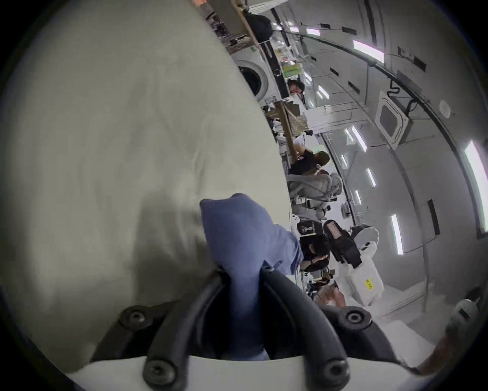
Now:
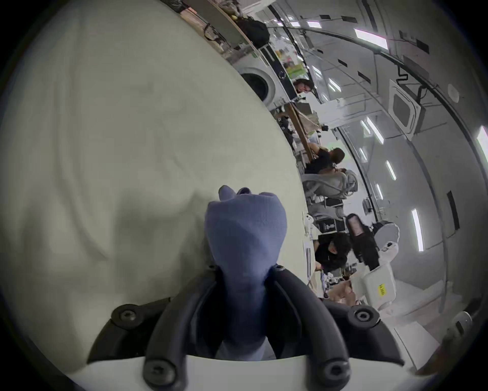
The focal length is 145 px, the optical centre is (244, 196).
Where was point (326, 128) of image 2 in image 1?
[311, 133]
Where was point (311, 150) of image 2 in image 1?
[296, 152]
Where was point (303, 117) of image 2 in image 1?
[292, 117]
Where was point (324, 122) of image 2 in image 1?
[308, 126]
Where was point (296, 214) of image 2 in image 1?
[282, 215]
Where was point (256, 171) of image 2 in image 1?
[251, 159]
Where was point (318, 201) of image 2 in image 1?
[299, 203]
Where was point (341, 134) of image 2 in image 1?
[324, 139]
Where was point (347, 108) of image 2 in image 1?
[333, 115]
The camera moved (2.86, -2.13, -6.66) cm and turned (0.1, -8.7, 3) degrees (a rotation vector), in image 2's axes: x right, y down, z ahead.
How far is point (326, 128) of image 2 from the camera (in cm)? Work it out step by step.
Same point in image 1: (311, 133)
Lens distortion: too large to triangulate
Depth ≈ 369.4 cm
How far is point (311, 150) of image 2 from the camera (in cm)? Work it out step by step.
Same point in image 1: (296, 152)
Lens distortion: too large to triangulate
Depth ≈ 173.7 cm
